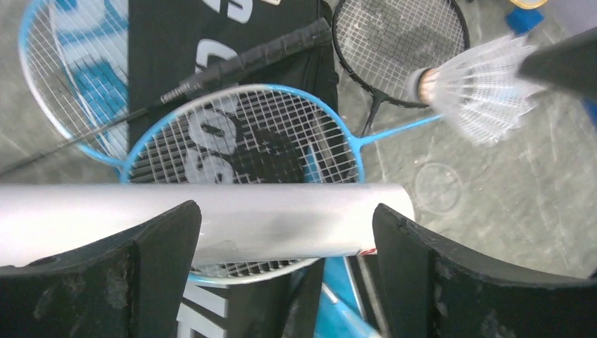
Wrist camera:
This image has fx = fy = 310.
What's the sideways correction so the jaws line up with the white shuttlecock?
Options: 11.3 centimeters left | 11.3 centimeters right
11.3 centimeters right
The gripper needs to line up with the long white tube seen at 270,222; what side-to-side move does that take?
1.5 centimeters left
Euclidean distance, fingertips → the light-blue-framed racket seen at 73,33?
Options: 60.1 centimeters | 107.7 centimeters | 33.6 centimeters
33.6 centimeters
Forward distance along the tool axis, fingertips to the long white tube?
Options: 0.4 centimeters | 0.8 centimeters | 1.6 centimeters | 3.5 centimeters
3.5 centimeters
How far does the hand need to go straight ahead to be even with the black bag seen at 172,24?
Options: 25.9 centimeters | 3.6 centimeters | 13.4 centimeters | 7.0 centimeters
25.9 centimeters
